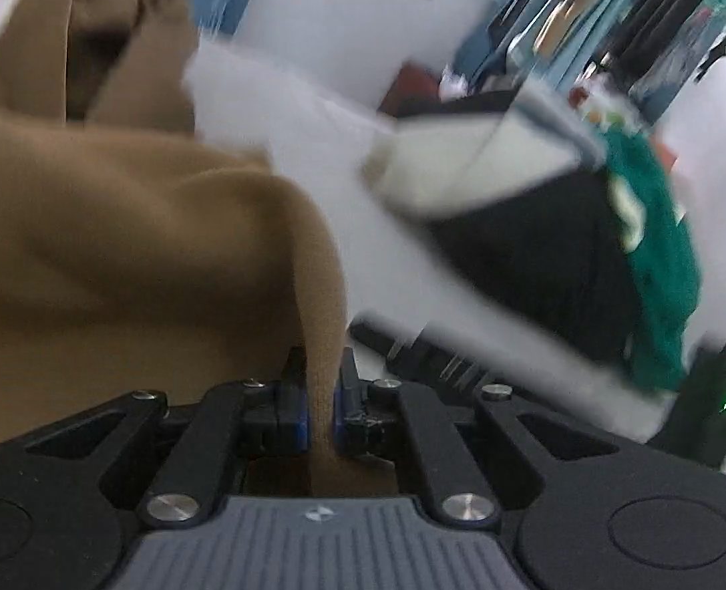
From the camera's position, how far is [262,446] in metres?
0.095

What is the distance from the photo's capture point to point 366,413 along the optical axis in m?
0.103

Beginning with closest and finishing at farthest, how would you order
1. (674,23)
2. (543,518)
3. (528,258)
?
1. (543,518)
2. (528,258)
3. (674,23)

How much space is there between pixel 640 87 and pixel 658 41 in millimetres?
223

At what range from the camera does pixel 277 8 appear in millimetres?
2223

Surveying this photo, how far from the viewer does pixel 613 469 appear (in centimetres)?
7.1

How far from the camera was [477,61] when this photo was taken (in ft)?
7.864

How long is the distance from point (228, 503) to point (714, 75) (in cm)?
303.0

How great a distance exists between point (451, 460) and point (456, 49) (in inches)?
111.14

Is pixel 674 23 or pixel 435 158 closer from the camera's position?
pixel 435 158

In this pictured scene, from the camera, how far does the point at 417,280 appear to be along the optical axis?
1.914 ft

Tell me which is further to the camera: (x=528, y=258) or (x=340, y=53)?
(x=340, y=53)

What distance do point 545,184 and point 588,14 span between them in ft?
4.327

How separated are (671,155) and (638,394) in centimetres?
195.6

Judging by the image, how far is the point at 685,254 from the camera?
636 mm

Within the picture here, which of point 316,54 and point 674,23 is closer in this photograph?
point 674,23

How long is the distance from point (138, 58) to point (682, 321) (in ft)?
2.598

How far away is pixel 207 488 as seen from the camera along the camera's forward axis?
67 mm

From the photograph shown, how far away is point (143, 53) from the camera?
1.536 ft

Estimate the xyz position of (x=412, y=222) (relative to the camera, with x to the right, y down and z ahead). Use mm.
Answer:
(65, -94, 650)

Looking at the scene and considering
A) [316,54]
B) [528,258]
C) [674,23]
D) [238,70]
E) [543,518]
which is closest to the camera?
[543,518]

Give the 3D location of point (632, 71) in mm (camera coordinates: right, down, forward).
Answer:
(1162, -897, 1730)

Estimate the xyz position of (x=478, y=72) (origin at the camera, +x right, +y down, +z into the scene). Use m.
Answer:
(0.620, -1.137, 2.371)
